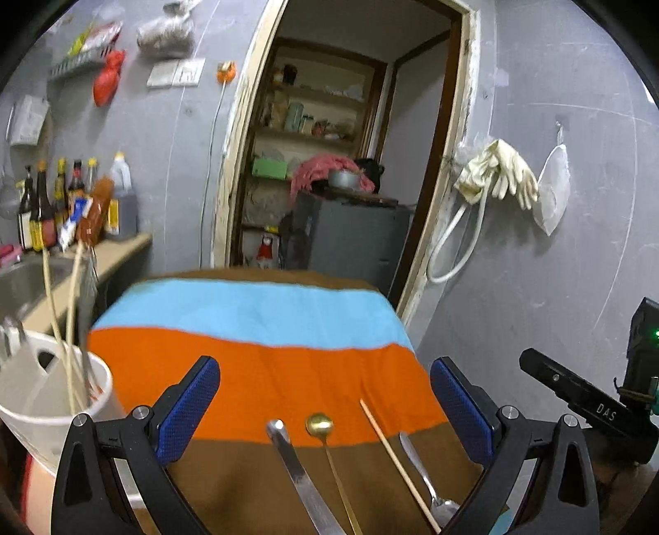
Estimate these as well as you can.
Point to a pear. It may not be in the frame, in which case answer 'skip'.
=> skip
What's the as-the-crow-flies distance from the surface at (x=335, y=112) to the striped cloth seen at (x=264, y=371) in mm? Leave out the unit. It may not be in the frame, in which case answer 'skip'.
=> 2094
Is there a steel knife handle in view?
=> yes
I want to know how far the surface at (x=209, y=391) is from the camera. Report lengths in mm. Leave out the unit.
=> 95
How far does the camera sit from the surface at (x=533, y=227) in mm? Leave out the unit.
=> 542
